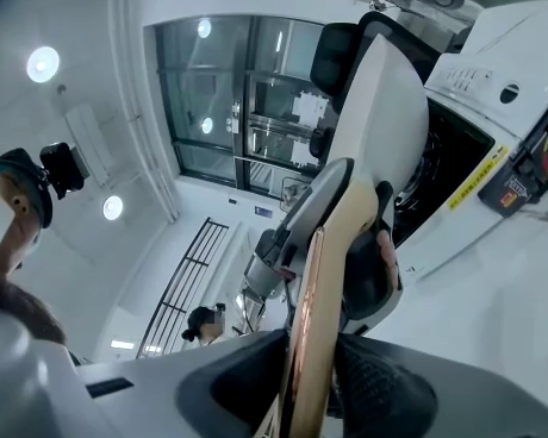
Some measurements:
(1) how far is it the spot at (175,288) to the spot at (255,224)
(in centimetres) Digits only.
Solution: 259.0
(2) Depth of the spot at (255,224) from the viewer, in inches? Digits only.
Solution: 196.4
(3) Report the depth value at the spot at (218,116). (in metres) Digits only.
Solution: 3.445
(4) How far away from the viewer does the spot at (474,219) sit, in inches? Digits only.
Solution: 4.4
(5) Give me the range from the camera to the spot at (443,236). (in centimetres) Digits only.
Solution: 14.4
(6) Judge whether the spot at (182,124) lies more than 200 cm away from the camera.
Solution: yes
